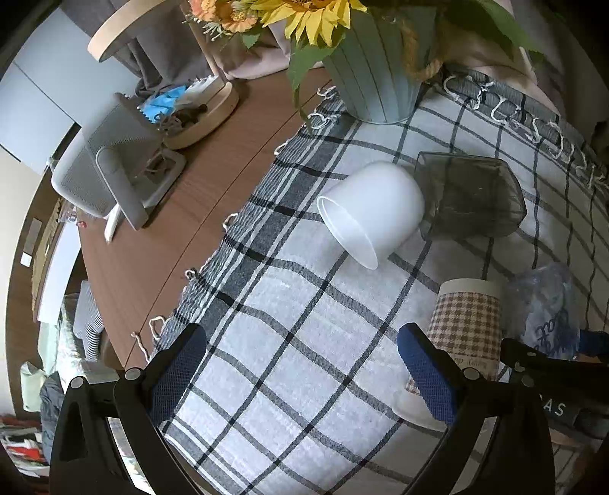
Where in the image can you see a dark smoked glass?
[471, 194]

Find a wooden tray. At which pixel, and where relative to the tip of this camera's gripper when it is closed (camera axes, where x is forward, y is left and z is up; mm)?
[194, 110], offset (192, 190, 296)

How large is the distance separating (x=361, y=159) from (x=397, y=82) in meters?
0.098

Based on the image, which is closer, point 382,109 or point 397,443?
point 397,443

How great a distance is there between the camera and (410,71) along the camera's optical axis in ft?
0.500

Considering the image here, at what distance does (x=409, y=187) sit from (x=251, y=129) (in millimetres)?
269

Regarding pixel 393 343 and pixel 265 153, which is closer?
pixel 393 343

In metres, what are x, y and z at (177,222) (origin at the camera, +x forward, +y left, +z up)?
(0.290, 0.172, 0.050)

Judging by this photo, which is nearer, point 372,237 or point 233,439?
point 372,237

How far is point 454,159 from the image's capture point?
145 mm

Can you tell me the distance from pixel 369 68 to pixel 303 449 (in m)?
0.352

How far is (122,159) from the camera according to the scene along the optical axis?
0.729ft

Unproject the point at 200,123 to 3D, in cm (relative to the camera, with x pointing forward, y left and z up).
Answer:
(31.6, 16.8, 22.5)

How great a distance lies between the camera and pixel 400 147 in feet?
0.730

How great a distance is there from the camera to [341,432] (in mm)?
153

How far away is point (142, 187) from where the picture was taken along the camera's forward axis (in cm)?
33.1

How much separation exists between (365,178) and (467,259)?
117 mm

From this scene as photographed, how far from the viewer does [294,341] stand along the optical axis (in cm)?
19.0

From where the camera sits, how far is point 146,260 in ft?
0.948

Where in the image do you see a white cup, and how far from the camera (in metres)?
(370, 213), 0.141 metres
